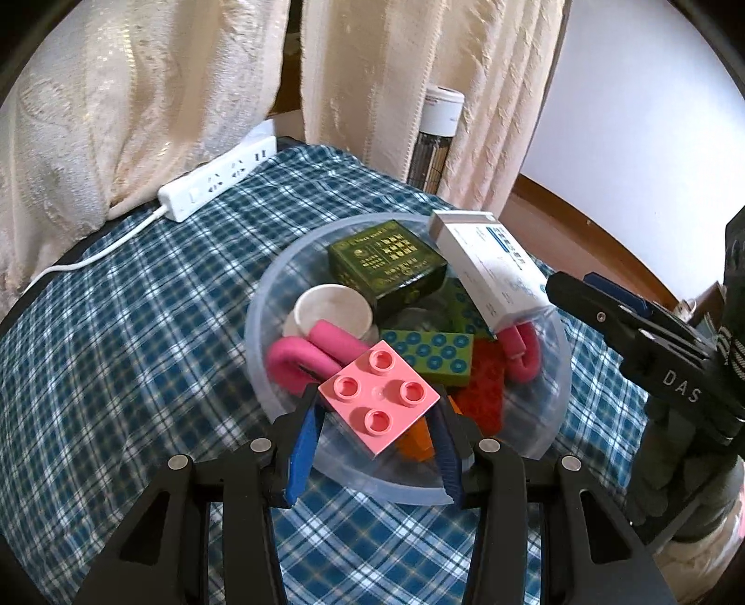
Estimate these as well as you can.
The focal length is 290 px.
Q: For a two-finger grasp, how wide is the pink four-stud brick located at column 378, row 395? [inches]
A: 1.2 inches
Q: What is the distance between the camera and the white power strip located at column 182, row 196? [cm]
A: 24.7 centimeters
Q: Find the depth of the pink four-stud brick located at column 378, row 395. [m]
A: 0.097 meters
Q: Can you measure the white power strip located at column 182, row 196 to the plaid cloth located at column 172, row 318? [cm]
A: 15.4 centimeters
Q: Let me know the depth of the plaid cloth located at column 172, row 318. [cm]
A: 19.0 centimeters
